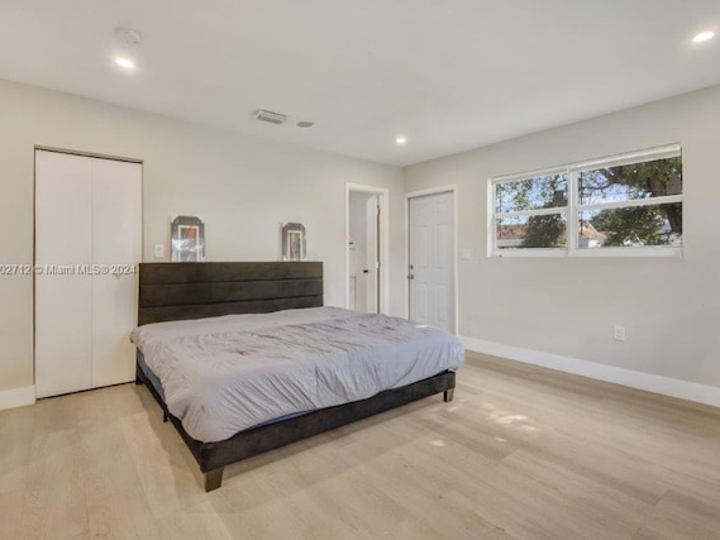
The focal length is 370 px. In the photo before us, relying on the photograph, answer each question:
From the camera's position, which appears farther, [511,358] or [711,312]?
[511,358]

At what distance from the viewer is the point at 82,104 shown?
10.8 ft

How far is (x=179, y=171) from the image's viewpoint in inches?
148

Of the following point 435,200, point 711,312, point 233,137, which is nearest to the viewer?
point 711,312

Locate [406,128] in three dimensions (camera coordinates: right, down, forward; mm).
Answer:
(508, -1513, 3927)

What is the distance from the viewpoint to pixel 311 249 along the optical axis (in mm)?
4688

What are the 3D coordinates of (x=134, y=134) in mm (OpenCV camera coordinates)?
(-2077, -1253, 3517)

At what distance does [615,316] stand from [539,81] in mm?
2226

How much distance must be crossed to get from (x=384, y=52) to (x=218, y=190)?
232cm

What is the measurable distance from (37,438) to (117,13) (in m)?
2.67

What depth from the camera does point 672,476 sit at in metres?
1.93

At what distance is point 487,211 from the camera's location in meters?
4.49

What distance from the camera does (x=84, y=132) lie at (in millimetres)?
3294

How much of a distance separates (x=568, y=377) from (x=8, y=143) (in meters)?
5.26

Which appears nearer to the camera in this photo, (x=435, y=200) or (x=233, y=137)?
(x=233, y=137)

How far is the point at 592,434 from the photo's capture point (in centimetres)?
241

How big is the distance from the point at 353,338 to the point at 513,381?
5.79 feet

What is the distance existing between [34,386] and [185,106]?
267 centimetres

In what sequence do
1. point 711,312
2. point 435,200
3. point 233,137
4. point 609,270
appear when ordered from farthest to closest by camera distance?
point 435,200, point 233,137, point 609,270, point 711,312

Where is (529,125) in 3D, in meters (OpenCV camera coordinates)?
(1.78, -1.51, 3.79)

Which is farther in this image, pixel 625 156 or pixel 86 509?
pixel 625 156

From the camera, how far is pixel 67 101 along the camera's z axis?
10.6ft

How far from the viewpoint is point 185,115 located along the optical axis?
365 centimetres
